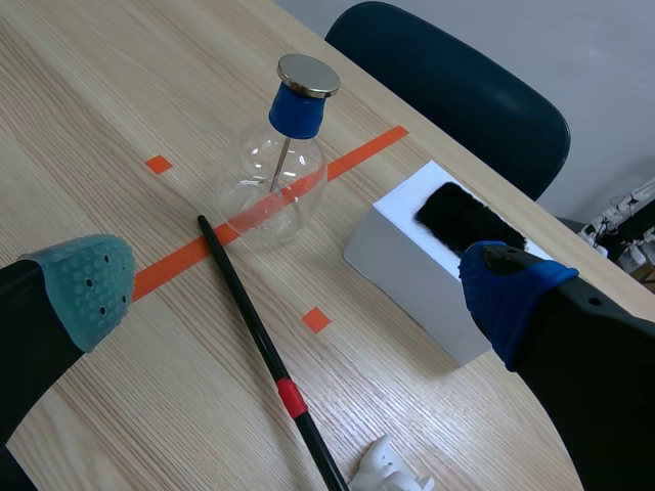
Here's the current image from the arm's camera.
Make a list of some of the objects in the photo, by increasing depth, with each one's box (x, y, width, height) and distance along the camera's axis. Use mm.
- black stick: [198, 215, 150, 276], 278 mm
- clear glass flask: [216, 54, 124, 189], 323 mm
- white box: [344, 162, 146, 204], 360 mm
- dark teal chair: [325, 2, 245, 197], 632 mm

